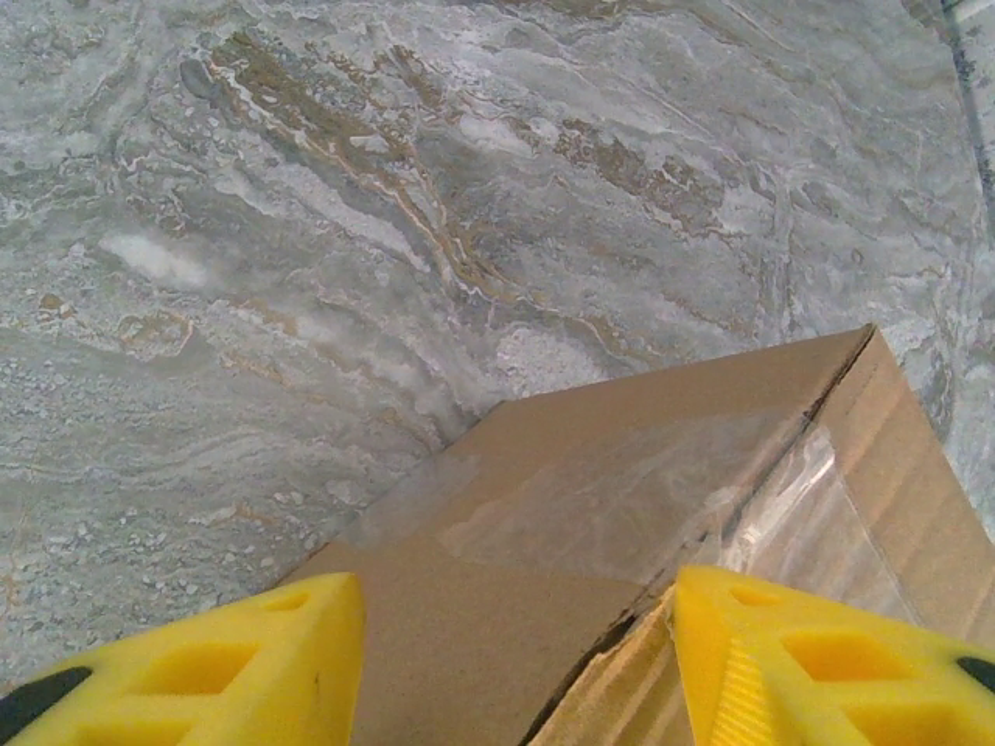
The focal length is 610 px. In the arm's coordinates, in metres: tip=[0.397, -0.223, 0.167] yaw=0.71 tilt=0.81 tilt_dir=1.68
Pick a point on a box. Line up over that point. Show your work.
Box: at (516, 566)
Where the gripper would land: (304, 538)
Gap right in the picture ~ 0.017 m
Gap up in the picture ~ 0.001 m
Picture right, in the arm's axes = (cos(yaw), sin(yaw)) = (cos(0.71), sin(0.71)) = (0.758, 0.652)
Picture up, in the arm's axes = (-sin(yaw), cos(yaw)) = (-0.652, 0.758)
Move = gap right * picture right + gap up * picture up = 0.017 * (0.758, 0.652) + 0.001 * (-0.652, 0.758) = (0.012, 0.012) m
New position = tip + move = (0.397, -0.223) + (0.012, 0.012) = (0.409, -0.211) m
Distance to move = sqrt(0.012**2 + 0.012**2) = 0.017 m
Lined up already (within 0.02 m)? 0.017 < 0.02, so yes
